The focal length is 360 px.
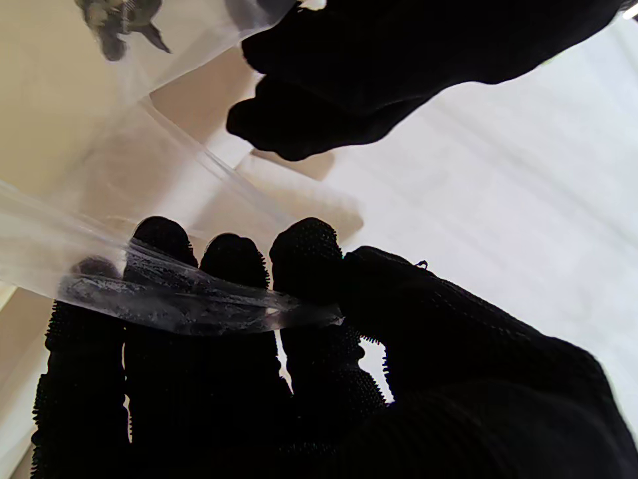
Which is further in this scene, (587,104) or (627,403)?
(587,104)

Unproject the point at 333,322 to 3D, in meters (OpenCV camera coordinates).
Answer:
(0.004, 0.024, 0.104)

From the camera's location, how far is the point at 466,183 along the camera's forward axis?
66.3cm

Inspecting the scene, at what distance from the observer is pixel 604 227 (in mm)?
710

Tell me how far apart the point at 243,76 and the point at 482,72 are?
58.4 centimetres

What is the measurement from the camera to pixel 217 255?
10.6cm

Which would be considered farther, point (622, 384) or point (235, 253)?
point (622, 384)

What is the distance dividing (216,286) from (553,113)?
2.917ft

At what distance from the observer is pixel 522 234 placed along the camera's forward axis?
65.4 cm

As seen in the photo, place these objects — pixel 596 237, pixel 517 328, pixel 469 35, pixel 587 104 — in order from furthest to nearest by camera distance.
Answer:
pixel 587 104 > pixel 596 237 > pixel 469 35 > pixel 517 328

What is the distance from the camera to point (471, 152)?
0.692m

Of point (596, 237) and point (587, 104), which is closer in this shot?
point (596, 237)

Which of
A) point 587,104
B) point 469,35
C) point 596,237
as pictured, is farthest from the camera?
point 587,104

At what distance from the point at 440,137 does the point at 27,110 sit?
621mm

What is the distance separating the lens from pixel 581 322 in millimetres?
623

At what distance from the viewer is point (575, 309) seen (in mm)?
629

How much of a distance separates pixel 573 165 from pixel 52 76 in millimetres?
850

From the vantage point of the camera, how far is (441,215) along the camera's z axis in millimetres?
627

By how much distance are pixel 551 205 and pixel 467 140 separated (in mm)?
190

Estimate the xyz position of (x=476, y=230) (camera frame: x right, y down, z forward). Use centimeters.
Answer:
(26.0, -1.5, 63.3)

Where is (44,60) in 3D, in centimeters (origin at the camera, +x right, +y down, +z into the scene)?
(-23.0, -15.0, 28.2)

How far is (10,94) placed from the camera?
0.271 meters

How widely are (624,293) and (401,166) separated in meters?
0.440
